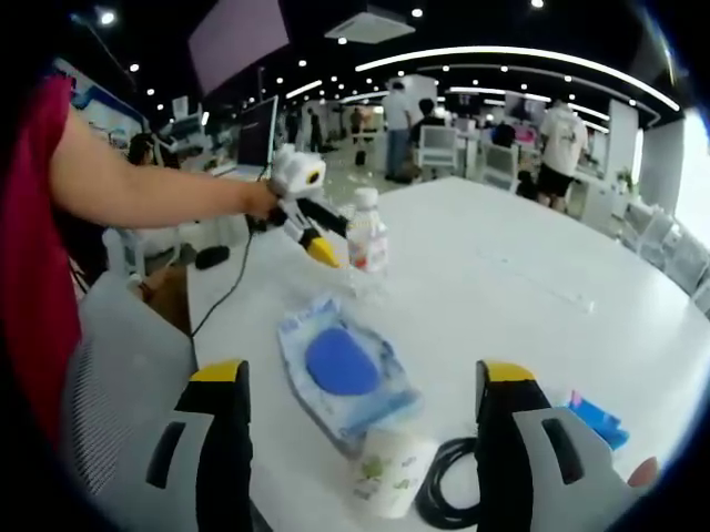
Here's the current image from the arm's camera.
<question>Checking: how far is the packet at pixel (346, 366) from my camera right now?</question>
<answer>269 millimeters.</answer>
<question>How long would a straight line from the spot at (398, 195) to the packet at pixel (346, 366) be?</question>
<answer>693 millimeters.</answer>
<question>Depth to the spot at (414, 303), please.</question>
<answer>372 millimeters.</answer>
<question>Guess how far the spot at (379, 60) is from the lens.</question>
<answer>3691 millimeters.</answer>
